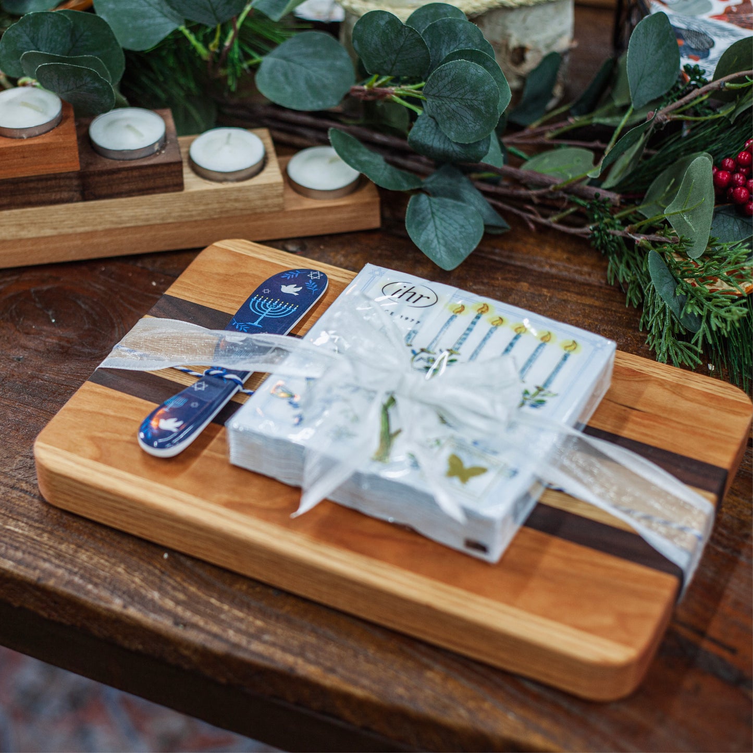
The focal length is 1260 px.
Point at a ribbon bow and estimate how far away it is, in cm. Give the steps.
Position in the image: (430, 416)
Opposite edges: (140, 321), (710, 516)
Size in the image = √((710 − 140)² + (516 − 321)²) = 602 px
True size ≈ 23.3 cm
Depth = focal length × true size / size in the image = 1260 × 23.3 / 602 = 48.8 cm
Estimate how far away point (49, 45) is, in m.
0.604
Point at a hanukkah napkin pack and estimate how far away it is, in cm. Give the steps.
Position in the image: (423, 433)
Opposite edges: (230, 442), (610, 375)
Size in the image = √((610 − 230)² + (442 − 375)²) = 386 px
True size ≈ 15.0 cm
Depth = focal length × true size / size in the image = 1260 × 15.0 / 386 = 49.0 cm
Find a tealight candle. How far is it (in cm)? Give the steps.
Position in the image: (127, 133)
Opposite edges: (89, 135), (165, 132)
Size in the image = √((165 − 89)² + (135 − 132)²) = 76 px
True size ≈ 3.7 cm
Depth = focal length × true size / size in the image = 1260 × 3.7 / 76 = 61.3 cm
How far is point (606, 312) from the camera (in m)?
0.616
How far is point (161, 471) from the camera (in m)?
0.503
